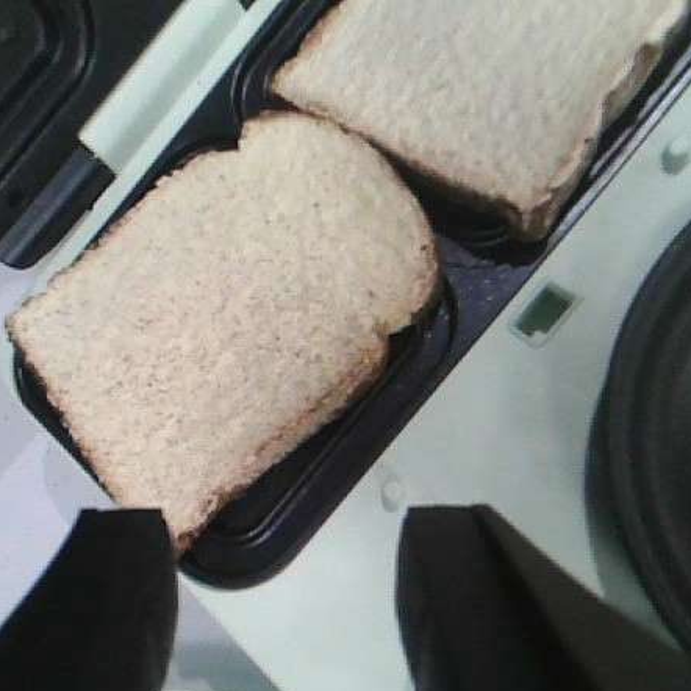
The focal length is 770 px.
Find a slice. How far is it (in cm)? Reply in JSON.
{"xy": [225, 321], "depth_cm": 25.4}
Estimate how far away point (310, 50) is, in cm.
26.3
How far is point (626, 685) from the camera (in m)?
0.069
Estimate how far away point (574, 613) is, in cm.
8.1
